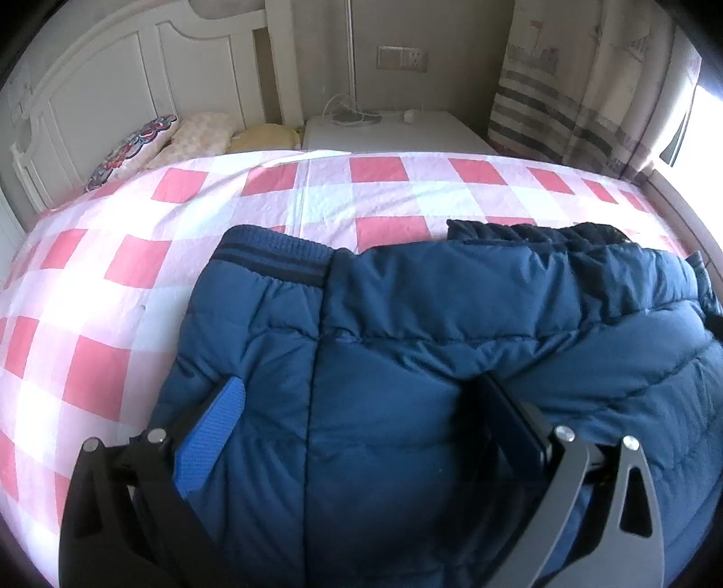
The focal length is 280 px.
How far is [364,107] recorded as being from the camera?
807 mm

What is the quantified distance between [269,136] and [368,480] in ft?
2.855

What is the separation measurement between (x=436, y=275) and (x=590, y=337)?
3.39 inches

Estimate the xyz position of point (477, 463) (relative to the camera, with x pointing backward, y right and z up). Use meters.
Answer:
(-0.087, 0.046, -0.064)

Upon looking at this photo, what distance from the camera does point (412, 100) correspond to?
80.0 cm

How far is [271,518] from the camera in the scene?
73 millimetres

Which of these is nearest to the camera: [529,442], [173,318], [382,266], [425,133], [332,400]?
[529,442]

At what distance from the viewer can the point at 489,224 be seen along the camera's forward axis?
7.44 inches

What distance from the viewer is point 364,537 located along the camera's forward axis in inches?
2.76

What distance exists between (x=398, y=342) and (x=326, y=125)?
836 mm

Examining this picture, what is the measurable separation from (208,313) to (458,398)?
11.4cm

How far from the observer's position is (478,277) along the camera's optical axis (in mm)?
121

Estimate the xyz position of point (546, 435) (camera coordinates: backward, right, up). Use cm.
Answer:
(-6.2, 5.6, -4.1)

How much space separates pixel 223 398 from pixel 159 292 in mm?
156

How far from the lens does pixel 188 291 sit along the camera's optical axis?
187 millimetres

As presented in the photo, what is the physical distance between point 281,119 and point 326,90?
0.609 ft

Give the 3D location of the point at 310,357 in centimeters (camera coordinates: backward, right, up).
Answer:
(-11.3, -2.1, -2.4)

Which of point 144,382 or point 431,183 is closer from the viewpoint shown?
point 144,382

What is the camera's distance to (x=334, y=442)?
0.310ft

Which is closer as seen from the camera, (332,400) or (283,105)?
(332,400)

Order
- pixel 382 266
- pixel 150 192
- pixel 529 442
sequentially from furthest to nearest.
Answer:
pixel 150 192
pixel 382 266
pixel 529 442

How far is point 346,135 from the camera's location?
2.214 ft

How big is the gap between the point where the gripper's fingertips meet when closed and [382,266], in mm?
51

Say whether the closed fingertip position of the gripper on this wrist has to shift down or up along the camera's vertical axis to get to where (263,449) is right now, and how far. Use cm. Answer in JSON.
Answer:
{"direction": "down", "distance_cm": 2.4}

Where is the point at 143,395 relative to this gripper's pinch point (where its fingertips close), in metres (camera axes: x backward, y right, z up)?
(-0.006, -0.146, -0.030)

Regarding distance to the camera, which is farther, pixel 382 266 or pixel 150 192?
pixel 150 192

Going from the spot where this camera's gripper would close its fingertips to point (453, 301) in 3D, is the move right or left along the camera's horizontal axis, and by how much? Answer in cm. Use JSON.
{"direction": "right", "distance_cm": 4.1}
